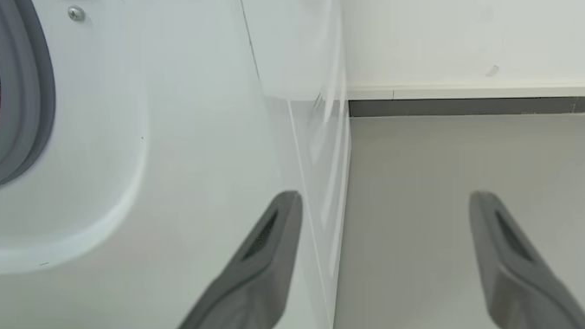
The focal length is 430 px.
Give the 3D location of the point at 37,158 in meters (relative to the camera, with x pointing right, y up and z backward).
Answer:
(-0.193, 0.004, -0.370)

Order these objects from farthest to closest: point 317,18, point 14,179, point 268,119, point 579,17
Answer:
point 579,17
point 317,18
point 14,179
point 268,119

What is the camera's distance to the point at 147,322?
481 millimetres

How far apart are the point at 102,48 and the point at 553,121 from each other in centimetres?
87.7

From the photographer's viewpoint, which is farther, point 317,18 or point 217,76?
point 317,18

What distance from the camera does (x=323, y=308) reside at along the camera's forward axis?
0.482 meters

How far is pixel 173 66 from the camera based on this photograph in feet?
0.877

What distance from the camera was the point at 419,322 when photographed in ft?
1.866

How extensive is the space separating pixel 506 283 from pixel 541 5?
0.835 meters

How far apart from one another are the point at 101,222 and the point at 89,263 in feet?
0.160

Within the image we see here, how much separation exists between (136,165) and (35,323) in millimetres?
301

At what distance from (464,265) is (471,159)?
263mm

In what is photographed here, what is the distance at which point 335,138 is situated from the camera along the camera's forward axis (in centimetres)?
64.0

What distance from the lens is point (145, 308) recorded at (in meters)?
0.460

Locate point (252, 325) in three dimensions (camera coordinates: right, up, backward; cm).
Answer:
(-0.7, -3.0, -8.1)

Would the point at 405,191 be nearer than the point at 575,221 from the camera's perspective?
No

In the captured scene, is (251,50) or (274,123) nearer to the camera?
(251,50)

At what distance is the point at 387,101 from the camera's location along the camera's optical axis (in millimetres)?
946

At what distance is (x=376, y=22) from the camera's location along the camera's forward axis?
83.3 centimetres

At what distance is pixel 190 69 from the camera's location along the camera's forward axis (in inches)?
10.51

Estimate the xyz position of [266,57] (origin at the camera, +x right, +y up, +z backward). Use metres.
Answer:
(-0.015, 0.066, -0.273)

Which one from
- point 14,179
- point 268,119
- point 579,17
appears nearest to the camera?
point 268,119

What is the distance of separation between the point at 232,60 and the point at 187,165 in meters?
0.093
